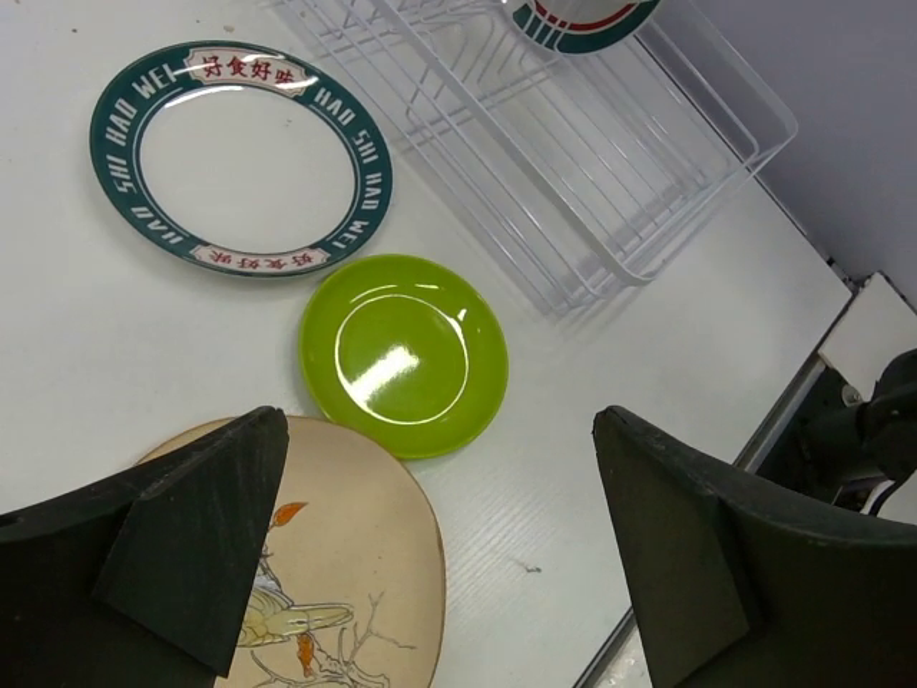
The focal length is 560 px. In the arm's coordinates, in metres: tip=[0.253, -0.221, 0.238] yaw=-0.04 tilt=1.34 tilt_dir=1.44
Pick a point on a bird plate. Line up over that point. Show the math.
Bird plate: pixel (346, 609)
Where the gripper would land: (324, 522)
Gap right in the picture ≈ 0.018 m
Gap up in the picture ≈ -0.048 m
Picture right, in the arm's axes = (cos(yaw), sin(yaw)) = (cos(-0.04), sin(-0.04)) = (0.999, -0.040)
Picture up, in the arm's axes = (-sin(yaw), cos(yaw)) = (0.040, 0.999)
Move = gap right · picture right + gap up · picture up = 0.018 · (0.999, -0.040) + (-0.048) · (0.040, 0.999) = (0.016, -0.049) m
Target = tip + move = (0.253, -0.221) + (0.016, -0.049) = (0.269, -0.270) m
Length of the move = √(0.016² + (-0.049)²) = 0.052 m
Lined up already (within 0.02 m)? 0.052 ≥ 0.02, so no
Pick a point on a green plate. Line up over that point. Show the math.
Green plate: pixel (403, 347)
Where the gripper would land: (324, 522)
Gap right in the picture ≈ 0.044 m
Gap up in the picture ≈ 0.124 m
Picture right, in the arm's axes = (cos(yaw), sin(yaw)) = (cos(-0.04), sin(-0.04)) = (0.999, -0.040)
Picture up, in the arm's axes = (-sin(yaw), cos(yaw)) = (0.040, 0.999)
Move = gap right · picture right + gap up · picture up = 0.044 · (0.999, -0.040) + 0.124 · (0.040, 0.999) = (0.049, 0.122) m
Target = tip + move = (0.253, -0.221) + (0.049, 0.122) = (0.302, -0.099) m
Length of the move = √(0.049² + 0.122²) = 0.131 m
Lined up already (within 0.02 m)? 0.131 ≥ 0.02, so no
